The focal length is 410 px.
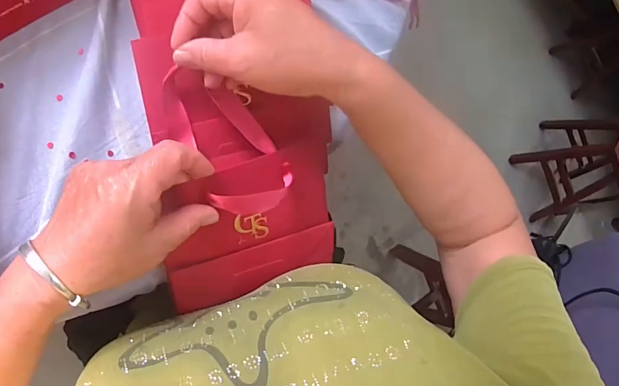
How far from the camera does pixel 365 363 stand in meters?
0.229

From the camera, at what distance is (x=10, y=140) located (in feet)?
0.826

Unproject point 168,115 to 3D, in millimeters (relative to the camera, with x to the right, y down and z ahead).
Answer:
(-96, -53, 266)

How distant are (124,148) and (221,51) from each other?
12.1 cm

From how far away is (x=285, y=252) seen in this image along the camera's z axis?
0.331 meters

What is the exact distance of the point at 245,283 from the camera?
32.1 centimetres

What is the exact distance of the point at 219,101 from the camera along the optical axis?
0.276m

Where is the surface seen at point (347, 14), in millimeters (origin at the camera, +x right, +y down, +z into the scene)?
(45, -174, 383)

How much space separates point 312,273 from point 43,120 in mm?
239

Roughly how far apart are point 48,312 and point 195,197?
0.124m

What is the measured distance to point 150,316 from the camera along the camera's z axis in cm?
40.3

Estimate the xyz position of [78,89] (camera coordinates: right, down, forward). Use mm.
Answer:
(-176, -78, 272)

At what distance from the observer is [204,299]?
0.308 meters

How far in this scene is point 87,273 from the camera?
0.202 metres

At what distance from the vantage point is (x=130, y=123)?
298mm
